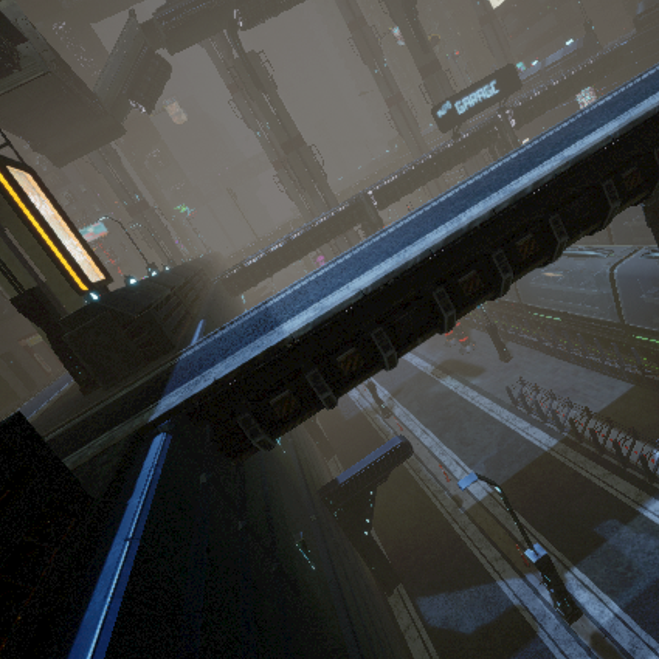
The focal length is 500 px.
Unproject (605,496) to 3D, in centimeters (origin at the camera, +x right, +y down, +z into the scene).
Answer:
(969, 585, 1659)

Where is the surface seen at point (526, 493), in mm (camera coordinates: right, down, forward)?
(7743, 6404, 18801)

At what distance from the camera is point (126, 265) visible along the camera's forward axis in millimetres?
76616

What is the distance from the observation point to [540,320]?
28.4m

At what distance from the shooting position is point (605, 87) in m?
43.8

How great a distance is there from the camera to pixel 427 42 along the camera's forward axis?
46.8 m

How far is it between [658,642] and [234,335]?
12994 mm

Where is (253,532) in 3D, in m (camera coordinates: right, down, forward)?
(-1.13, 3.14, 7.90)

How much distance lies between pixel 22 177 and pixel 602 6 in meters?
72.8

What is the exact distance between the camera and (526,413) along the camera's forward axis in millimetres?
23144

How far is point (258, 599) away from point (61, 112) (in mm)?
36588

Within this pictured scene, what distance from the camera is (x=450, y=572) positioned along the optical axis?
58.0 feet

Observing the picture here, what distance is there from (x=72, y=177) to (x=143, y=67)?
38.2 m

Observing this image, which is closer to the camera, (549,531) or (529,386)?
(549,531)

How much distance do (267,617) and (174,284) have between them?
15.4m

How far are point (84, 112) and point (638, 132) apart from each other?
3702 cm

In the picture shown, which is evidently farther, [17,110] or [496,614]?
[17,110]

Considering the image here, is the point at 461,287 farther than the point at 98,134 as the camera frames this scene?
No

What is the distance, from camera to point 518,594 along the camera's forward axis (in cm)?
1539

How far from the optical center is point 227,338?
1016 centimetres

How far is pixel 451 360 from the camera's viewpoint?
32736 mm

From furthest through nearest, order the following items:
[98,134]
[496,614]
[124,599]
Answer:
[98,134], [496,614], [124,599]

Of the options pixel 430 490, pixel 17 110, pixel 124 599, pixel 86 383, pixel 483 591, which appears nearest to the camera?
pixel 124 599
